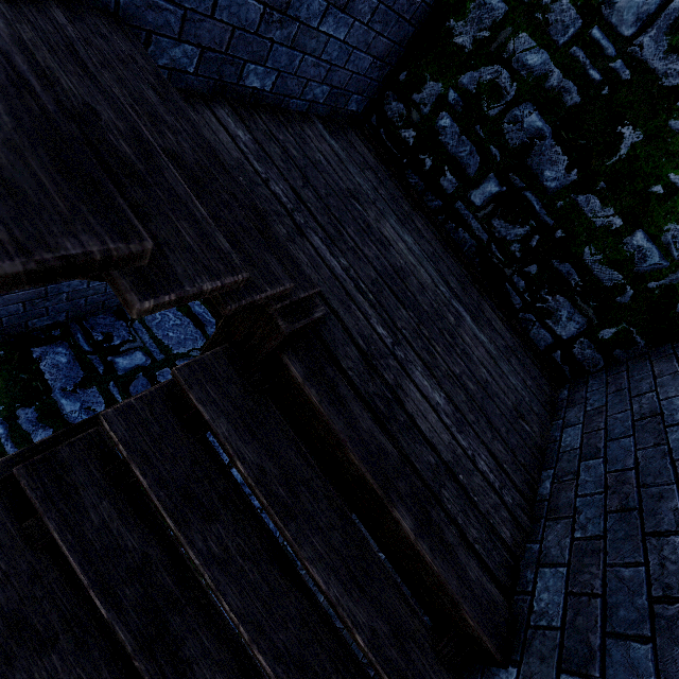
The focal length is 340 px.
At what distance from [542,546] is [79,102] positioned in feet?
10.1

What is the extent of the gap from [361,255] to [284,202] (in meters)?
0.72

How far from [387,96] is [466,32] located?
3.06ft

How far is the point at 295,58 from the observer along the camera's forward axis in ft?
9.43

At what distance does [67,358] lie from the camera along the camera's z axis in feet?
12.6

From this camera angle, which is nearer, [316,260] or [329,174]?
[316,260]

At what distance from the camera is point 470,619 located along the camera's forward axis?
1691 mm

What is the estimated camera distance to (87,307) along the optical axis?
3998 millimetres

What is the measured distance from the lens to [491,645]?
1.68 m

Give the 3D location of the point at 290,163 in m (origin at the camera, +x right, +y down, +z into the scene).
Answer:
(-0.41, -1.47, 2.84)

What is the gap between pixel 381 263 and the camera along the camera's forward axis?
292cm

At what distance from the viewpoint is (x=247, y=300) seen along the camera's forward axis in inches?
48.5

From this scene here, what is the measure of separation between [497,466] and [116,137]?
2793 mm

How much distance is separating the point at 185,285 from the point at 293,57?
297cm

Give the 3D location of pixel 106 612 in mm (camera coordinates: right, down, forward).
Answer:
(-973, 1142, 1419)

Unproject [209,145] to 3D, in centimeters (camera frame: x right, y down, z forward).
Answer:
(-69, -103, 181)

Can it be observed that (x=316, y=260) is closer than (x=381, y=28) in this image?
Yes

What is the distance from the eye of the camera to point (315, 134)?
11.1 feet

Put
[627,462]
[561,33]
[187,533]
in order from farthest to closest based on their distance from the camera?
[561,33] > [627,462] > [187,533]

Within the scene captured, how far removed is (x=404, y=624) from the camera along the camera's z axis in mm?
1718

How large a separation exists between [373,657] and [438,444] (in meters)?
1.14

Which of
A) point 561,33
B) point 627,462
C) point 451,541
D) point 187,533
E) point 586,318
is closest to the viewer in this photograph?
point 187,533

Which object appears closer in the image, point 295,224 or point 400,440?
point 400,440
